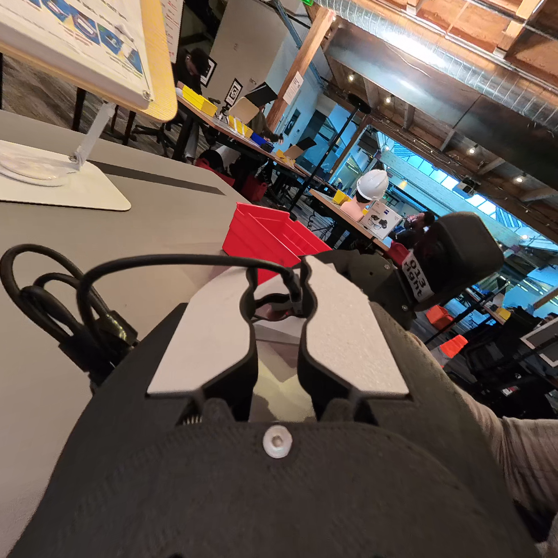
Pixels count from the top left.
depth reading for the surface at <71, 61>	10.5 inches
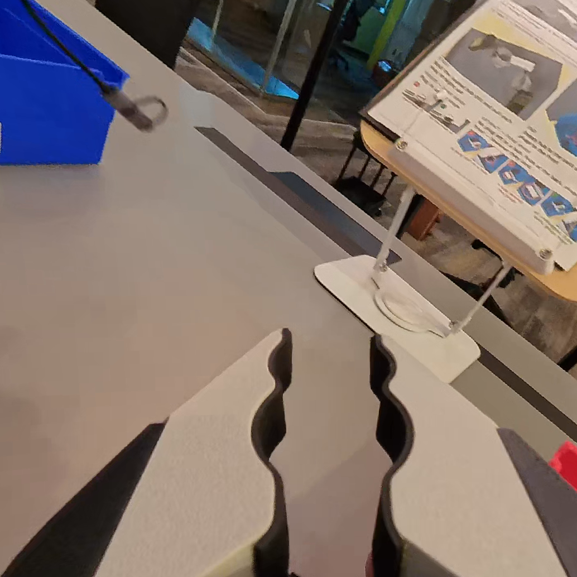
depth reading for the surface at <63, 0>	42.2 inches
